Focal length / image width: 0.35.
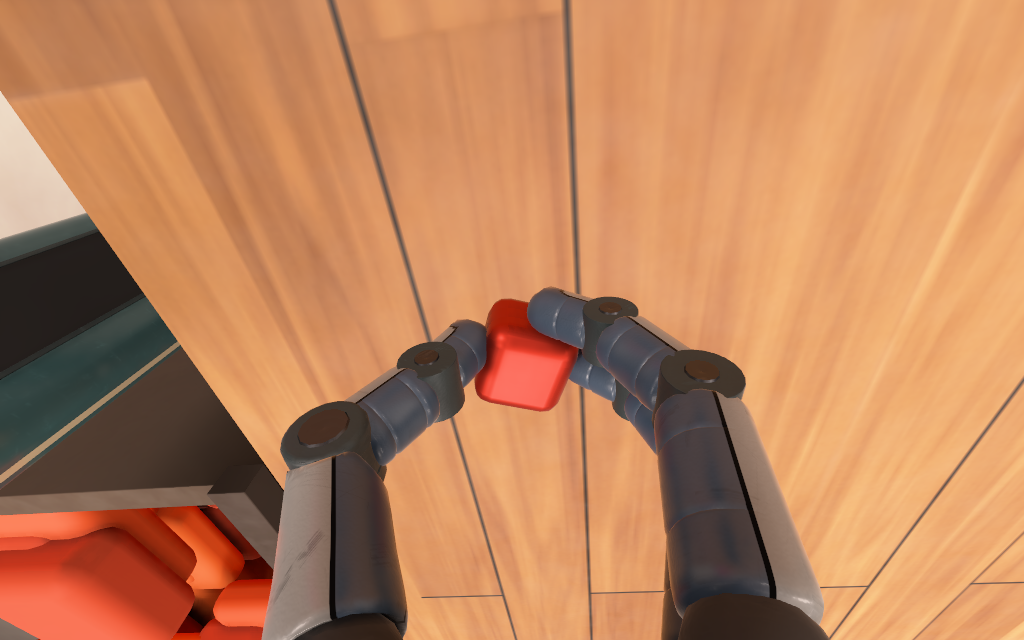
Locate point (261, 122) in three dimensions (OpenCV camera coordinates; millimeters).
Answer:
(-163, -128, 250)

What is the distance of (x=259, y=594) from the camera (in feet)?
4.585

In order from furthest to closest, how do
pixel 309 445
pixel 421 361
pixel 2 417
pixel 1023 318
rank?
1. pixel 2 417
2. pixel 1023 318
3. pixel 421 361
4. pixel 309 445

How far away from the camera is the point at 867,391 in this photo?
355 mm

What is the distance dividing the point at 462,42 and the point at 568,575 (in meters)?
0.630

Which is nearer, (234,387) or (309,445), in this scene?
(309,445)

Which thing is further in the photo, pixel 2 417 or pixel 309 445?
pixel 2 417

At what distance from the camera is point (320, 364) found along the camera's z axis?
0.357m

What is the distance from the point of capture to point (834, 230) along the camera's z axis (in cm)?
27.7

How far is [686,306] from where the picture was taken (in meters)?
0.313

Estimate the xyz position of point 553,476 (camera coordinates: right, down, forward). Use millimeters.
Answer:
(47, 176, 434)

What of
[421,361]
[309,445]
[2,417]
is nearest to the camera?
[309,445]

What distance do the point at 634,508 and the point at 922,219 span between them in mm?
380

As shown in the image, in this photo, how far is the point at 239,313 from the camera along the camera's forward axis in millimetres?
330

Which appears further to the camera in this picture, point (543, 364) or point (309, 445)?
point (543, 364)

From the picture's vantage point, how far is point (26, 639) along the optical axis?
2851 mm

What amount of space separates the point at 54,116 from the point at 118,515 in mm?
1057

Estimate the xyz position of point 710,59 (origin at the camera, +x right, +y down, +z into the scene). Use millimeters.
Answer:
(116, -153, 226)

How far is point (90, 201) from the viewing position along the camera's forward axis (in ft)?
0.924

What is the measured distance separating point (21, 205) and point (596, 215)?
5.520 feet

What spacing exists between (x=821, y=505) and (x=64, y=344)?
0.899 metres

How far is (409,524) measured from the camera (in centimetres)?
49.4

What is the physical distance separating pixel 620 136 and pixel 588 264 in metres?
0.090
